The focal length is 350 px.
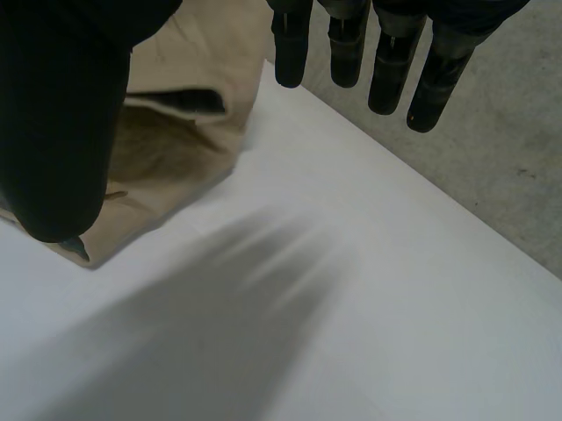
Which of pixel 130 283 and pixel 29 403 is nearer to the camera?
pixel 29 403

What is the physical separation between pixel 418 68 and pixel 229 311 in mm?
596

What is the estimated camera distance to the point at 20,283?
0.159 meters

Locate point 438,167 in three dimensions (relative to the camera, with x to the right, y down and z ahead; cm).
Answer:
(30.5, -7.7, 65.4)

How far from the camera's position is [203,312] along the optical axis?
7.55 inches

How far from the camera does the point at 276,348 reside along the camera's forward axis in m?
0.197

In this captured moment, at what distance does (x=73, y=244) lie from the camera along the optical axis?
0.583 ft

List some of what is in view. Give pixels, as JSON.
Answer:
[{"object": "shorts", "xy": [175, 132]}]

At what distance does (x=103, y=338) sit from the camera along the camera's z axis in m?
0.158

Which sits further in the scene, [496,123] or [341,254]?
[496,123]

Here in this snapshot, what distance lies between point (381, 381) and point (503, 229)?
21.32 inches

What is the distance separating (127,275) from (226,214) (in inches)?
3.70

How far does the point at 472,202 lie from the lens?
0.640 metres

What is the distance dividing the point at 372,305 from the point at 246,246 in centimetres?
11.0

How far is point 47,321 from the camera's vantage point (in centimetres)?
15.3

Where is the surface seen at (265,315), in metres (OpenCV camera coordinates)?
(-0.007, 0.066, 0.211)

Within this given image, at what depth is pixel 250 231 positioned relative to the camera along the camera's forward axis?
0.262m

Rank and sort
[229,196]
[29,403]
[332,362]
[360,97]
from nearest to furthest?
[29,403] < [332,362] < [229,196] < [360,97]
